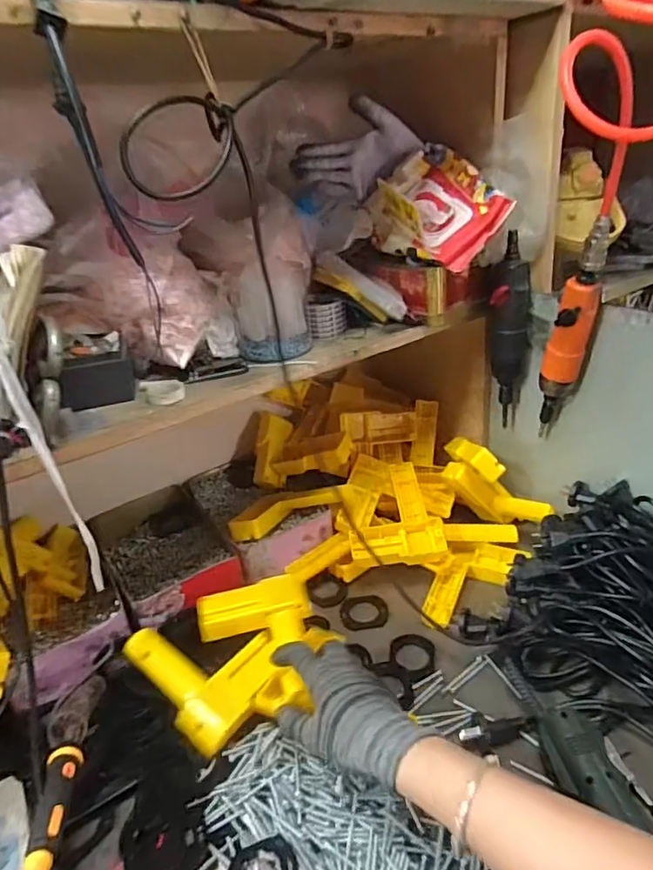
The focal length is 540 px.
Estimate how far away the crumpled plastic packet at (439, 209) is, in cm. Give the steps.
Edge pixels: (379, 179), (475, 258)
Actual span parallel to the image plane: about 14.0 cm
Span in pixels = sqrt((475 - 379)^2 + (258 - 179)^2) = 124 px
Depth = focal length * actual span / span in pixels = 540 * 14.0 / 124 = 61.0 cm
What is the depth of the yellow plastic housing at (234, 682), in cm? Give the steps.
Edge pixels: (175, 722), (340, 636)
Actual span parallel to the image plane: about 18.8 cm
Span in pixels = sqrt((340 - 175)^2 + (722 - 636)^2) = 186 px
Depth = focal length * actual span / span in pixels = 540 * 18.8 / 186 = 54.6 cm
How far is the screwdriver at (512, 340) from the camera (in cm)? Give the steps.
Edge pixels: (510, 230), (510, 420)
Actual span parallel to the image plane: about 23.5 cm
Span in pixels = 420 - 230 = 190 px
Depth = focal length * actual span / span in pixels = 540 * 23.5 / 190 = 66.8 cm
